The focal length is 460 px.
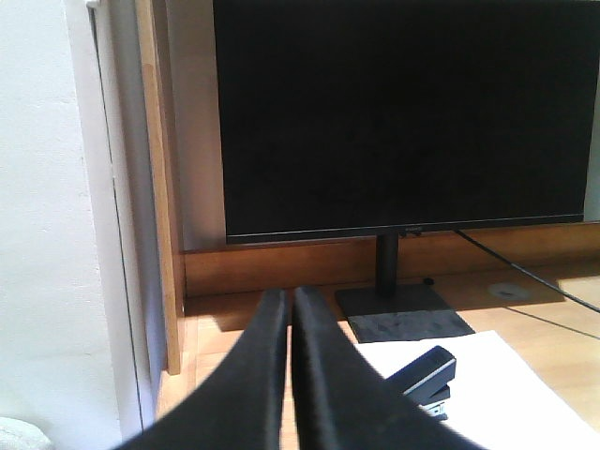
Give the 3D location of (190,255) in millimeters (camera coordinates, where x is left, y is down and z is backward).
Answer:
(172, 84, -813)

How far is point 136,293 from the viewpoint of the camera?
2.381 ft

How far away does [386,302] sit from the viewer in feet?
2.57

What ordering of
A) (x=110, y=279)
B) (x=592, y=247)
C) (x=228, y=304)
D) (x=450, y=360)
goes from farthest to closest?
(x=592, y=247) → (x=228, y=304) → (x=110, y=279) → (x=450, y=360)

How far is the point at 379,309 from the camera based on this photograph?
2.488 ft

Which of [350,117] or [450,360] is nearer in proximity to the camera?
[450,360]

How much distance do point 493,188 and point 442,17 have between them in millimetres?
250

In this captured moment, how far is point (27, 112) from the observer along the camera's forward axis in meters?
0.49

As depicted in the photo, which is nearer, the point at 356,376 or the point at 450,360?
the point at 356,376

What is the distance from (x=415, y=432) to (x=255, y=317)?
45 millimetres

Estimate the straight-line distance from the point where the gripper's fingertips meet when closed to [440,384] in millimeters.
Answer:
437

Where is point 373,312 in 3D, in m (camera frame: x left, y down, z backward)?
(-0.136, 0.170, -0.749)

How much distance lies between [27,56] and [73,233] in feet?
0.64

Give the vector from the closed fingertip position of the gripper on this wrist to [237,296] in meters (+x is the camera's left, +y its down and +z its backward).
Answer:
(0.092, 0.130, -0.712)

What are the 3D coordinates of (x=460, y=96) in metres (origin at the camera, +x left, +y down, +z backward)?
(-0.234, -0.152, -0.634)

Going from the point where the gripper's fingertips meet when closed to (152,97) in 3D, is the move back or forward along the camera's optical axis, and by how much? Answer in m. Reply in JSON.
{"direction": "forward", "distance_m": 0.390}

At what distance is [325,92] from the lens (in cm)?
60.7

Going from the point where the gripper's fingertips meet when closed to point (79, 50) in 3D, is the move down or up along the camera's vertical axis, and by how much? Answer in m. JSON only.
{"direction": "up", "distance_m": 0.201}

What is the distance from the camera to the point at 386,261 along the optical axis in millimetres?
781

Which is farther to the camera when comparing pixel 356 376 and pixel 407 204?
pixel 407 204

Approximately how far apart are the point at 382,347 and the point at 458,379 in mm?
106

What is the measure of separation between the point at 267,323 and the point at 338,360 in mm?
19

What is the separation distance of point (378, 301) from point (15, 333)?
1.730 feet

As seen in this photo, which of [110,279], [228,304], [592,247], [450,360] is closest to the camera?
[450,360]

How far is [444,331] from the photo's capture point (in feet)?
2.28

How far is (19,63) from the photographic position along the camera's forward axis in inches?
18.75

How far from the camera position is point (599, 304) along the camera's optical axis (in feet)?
2.55
